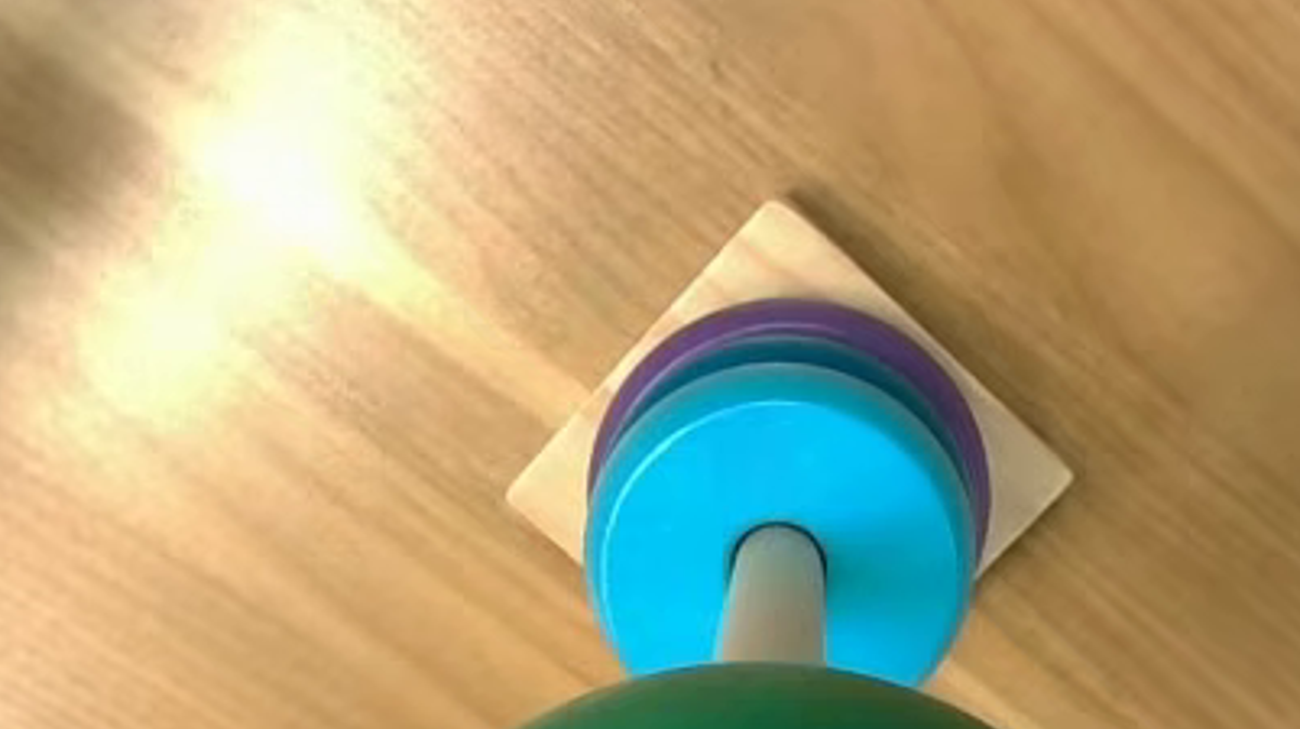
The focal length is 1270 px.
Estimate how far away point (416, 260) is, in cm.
26.7
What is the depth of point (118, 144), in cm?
26.3
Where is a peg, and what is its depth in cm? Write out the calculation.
Pixel: (776, 597)
Edge pixels: (727, 596), (825, 596)
Span in pixels = 825 - 727 = 98 px
Physical span ~ 1.4 cm
Distance = focal length * physical span / span in pixels = 1270 * 1.4 / 98 = 18.1 cm
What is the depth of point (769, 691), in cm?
8.5
